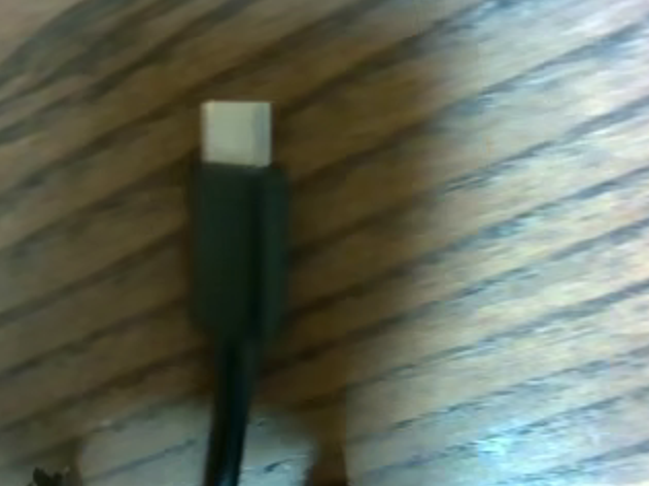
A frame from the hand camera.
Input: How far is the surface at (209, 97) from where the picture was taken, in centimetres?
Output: 7.9
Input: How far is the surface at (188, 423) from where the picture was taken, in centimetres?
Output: 9.1
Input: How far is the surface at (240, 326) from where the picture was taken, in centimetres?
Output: 8.6
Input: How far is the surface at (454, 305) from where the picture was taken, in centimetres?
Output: 8.8
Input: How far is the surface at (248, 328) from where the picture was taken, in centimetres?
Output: 8.6
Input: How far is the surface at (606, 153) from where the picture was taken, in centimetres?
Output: 8.4
